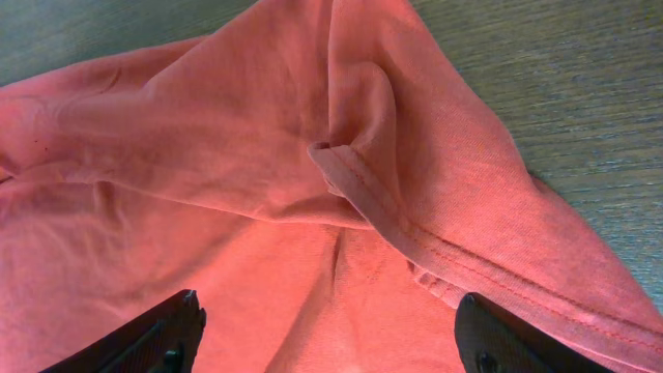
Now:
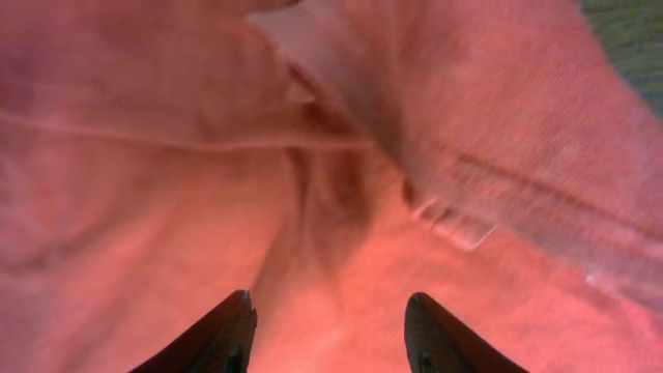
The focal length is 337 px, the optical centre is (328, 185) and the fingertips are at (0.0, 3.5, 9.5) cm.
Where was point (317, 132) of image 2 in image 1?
[346, 216]
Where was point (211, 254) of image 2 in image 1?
[263, 297]
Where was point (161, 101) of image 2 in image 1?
[239, 185]
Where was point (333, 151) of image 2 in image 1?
[357, 230]
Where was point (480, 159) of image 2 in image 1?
[456, 243]
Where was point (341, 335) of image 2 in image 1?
[358, 371]
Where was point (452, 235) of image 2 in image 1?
[441, 297]
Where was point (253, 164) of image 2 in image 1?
[300, 234]
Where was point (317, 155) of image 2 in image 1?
[345, 232]
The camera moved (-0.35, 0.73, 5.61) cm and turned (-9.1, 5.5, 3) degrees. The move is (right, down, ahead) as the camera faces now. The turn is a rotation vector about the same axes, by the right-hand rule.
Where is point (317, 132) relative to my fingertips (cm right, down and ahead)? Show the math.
Same point in image 1: (346, 216)
Lens distortion: small
Corrected for the turn = (346, 216) rotated by (9.1, -5.5, -3) degrees = (314, 162)
Parallax in y = 162 - 132 = 30 px
Pixels from centre = 162 - 185 = -23 px
Depth = (focal length * move down - pixels from centre * move ahead) / parallax = (337 * 0.73 - (-23) * 5.61) / 30 = (246.01 - (-129.03)) / 30 = 375.04 / 30 = 12.5 cm
Right of the camera = (x - centre x) * depth / focal length = (317 - 328) * 12.5 / 337 = -0.4 cm
Down from the camera = (y - centre y) * depth / focal length = (132 - 185) * 12.5 / 337 = -2.0 cm
Offset = (right, down, depth) - fingertips = (-0.4, -2.0, 12.5) - (0.0, 3.5, 9.5) = (-0.4, -5.5, 3.0) cm
If I closed now, would that point be between the fingertips? no
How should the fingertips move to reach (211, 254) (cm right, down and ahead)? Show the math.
Same point in image 1: (263, 297)
Lens distortion: small
Corrected for the turn = (263, 297) rotated by (9.1, -5.5, -3) degrees = (237, 246)
Parallax in x = 237 - 211 = 26 px
Pixels from centre = 237 - 328 = -91 px
Depth = (focal length * move right - pixels from centre * move ahead) / parallax = (337 * (-0.35) - (-91) * 5.61) / 26 = (-117.95 - (-510.51)) / 26 = 392.56 / 26 = 15.1 cm
Right of the camera = (x - centre x) * depth / focal length = (211 - 328) * 15.1 / 337 = -5.2 cm
Down from the camera = (y - centre y) * depth / focal length = (254 - 185) * 15.1 / 337 = 3.1 cm
Offset = (right, down, depth) - fingertips = (-5.2, 3.1, 15.1) - (0.0, 3.5, 9.5) = (-5.2, -0.4, 5.6) cm
If I closed now, would that point be between the fingertips? no
